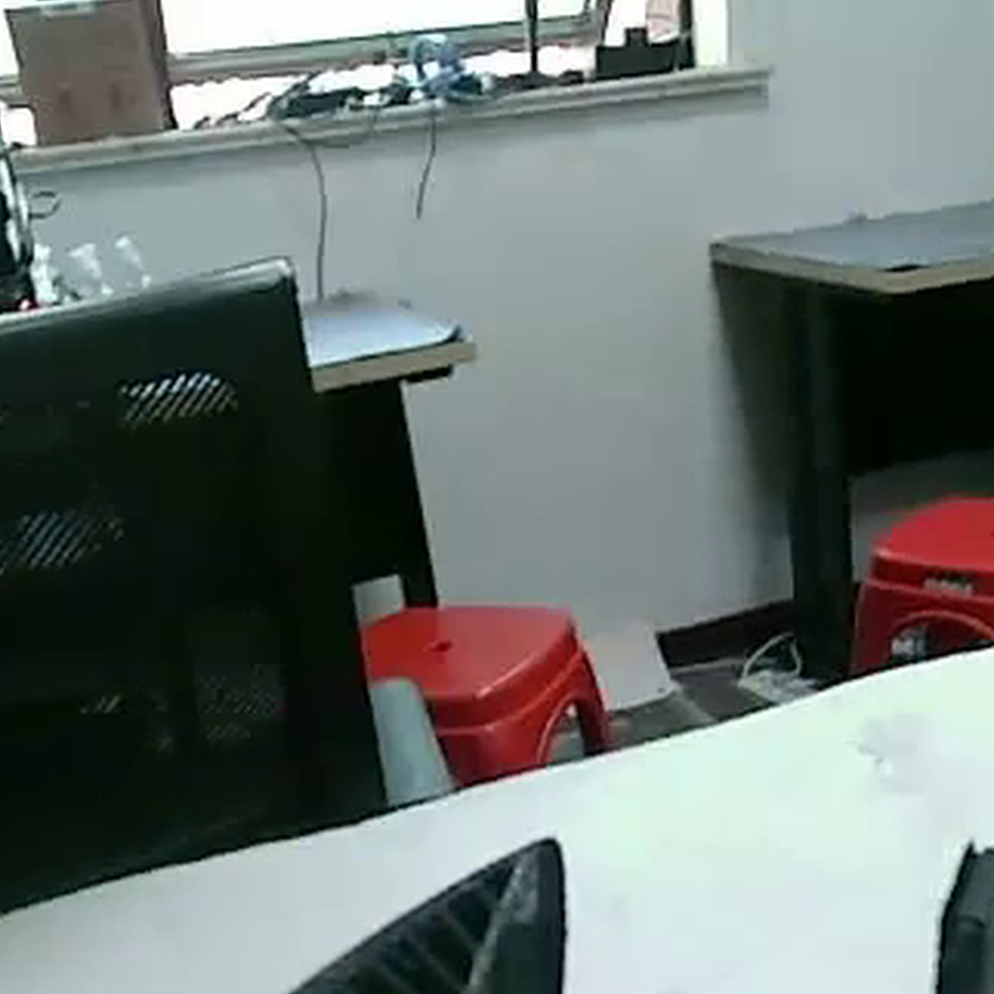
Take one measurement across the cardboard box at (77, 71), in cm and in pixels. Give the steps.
Actual span ≈ 17.1 cm
Edges: (21, 84), (151, 55)
Apparent span = √((151 - 21)² + (84 - 55)²) = 133 px
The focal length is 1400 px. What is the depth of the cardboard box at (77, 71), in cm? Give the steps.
Depth = focal length × actual span / apparent span = 1400 × 17.1 / 133 = 180.0 cm
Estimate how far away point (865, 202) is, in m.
2.29
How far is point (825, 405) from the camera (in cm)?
210.9
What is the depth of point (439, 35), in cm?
205.5
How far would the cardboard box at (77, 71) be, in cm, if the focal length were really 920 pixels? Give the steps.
Depth = focal length × actual span / apparent span = 920 × 17.1 / 133 = 118.3 cm
